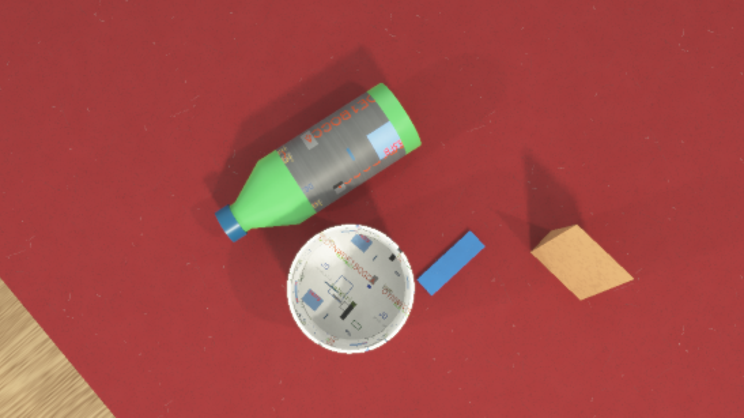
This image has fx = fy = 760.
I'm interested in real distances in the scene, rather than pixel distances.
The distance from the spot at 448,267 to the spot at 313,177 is 15cm.
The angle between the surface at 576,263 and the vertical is 17°.
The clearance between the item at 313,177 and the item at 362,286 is 2cm.
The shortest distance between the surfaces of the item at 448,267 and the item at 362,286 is 1cm.
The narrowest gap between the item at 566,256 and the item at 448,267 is 4cm.
